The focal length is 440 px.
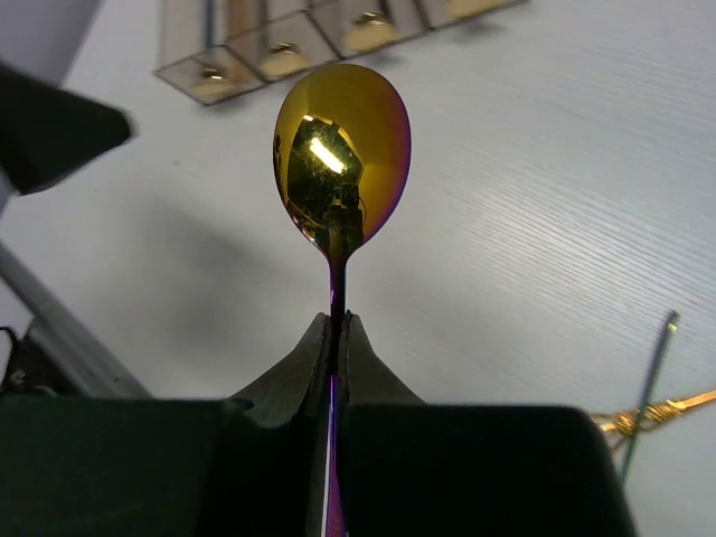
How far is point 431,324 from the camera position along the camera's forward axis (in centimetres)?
32.6

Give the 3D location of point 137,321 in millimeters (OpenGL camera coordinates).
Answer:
(-229, -48, -450)

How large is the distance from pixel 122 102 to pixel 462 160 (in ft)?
1.357

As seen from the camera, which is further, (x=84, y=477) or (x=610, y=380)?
(x=610, y=380)

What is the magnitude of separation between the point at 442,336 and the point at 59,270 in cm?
46.0

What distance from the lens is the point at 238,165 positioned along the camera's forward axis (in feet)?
1.387

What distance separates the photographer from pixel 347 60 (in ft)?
1.279

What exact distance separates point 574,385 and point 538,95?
0.206 m

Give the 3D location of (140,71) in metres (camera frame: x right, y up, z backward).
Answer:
(-0.253, 0.237, -0.504)

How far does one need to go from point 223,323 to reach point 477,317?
0.229m

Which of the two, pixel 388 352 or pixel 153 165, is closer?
pixel 388 352

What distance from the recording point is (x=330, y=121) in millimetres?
115

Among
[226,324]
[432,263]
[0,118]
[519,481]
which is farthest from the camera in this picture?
[226,324]

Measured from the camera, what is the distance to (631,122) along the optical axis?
0.290 metres

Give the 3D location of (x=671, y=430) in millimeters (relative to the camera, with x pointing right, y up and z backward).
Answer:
(187, -93, -259)

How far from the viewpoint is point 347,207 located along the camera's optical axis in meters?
0.119

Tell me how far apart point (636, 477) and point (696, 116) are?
0.750 feet

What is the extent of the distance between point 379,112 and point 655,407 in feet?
0.846

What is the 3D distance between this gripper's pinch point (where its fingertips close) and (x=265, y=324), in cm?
24.8

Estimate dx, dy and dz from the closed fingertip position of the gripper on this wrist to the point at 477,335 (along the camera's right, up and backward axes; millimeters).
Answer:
(91, -26, -163)

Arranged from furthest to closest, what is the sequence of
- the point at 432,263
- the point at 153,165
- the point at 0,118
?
the point at 153,165
the point at 432,263
the point at 0,118

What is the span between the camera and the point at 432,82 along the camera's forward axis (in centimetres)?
35.3

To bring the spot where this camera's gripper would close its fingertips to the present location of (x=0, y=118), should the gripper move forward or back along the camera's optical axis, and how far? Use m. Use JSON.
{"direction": "forward", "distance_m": 0.055}

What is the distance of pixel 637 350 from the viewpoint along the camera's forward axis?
27.1 centimetres

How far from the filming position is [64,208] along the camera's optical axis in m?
0.526

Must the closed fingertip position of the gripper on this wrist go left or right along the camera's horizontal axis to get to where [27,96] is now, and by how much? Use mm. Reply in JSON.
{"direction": "left", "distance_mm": 146}

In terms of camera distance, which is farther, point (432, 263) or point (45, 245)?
point (45, 245)
